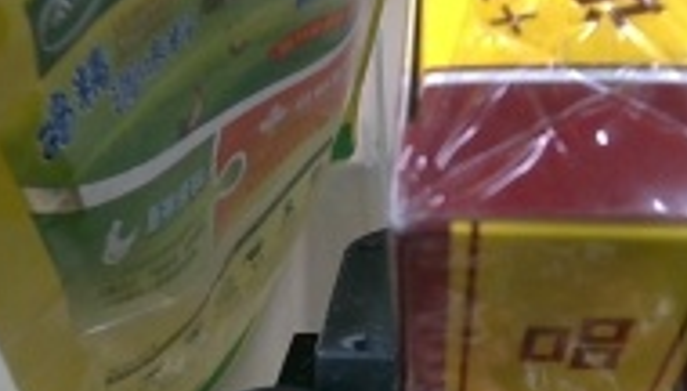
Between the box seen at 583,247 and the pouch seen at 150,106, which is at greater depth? The pouch is the more distant one.
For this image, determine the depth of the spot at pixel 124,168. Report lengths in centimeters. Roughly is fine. Estimated at 11 cm.
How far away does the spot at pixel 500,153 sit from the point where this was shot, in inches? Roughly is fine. 2 in.
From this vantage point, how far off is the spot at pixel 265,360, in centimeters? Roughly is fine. Looks like 24 cm.
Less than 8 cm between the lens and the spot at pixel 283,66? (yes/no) No
